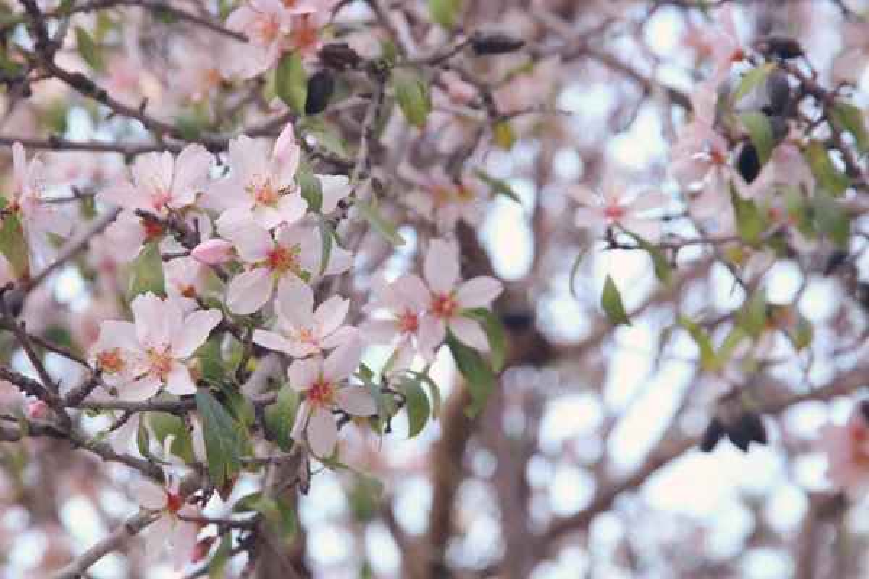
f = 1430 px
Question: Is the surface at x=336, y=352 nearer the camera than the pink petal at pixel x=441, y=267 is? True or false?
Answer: True.

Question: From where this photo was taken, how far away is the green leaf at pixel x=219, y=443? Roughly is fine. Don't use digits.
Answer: Forty-five centimetres.

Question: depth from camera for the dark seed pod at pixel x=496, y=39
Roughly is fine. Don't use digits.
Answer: Sixty-four centimetres.

